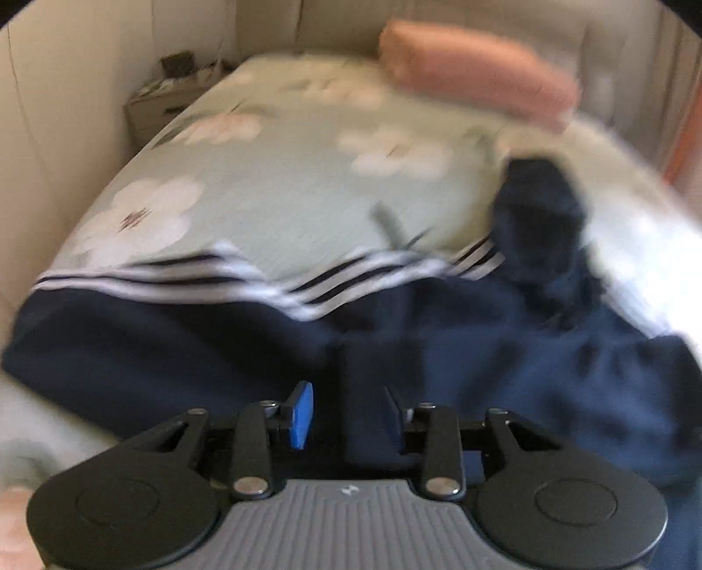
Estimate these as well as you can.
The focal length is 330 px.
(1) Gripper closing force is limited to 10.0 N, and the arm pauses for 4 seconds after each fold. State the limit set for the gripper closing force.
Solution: The gripper closing force is limited to 10.0 N.
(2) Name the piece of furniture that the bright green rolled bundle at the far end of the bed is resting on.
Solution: The rolled bundle is pink or peach rather than bright green, and it is resting on the bed.
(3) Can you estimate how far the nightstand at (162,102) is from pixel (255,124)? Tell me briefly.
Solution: Close to 0.998m.
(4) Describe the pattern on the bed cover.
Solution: Large pale flowers on light green
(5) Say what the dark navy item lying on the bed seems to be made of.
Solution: It seems to be made of soft fabric.
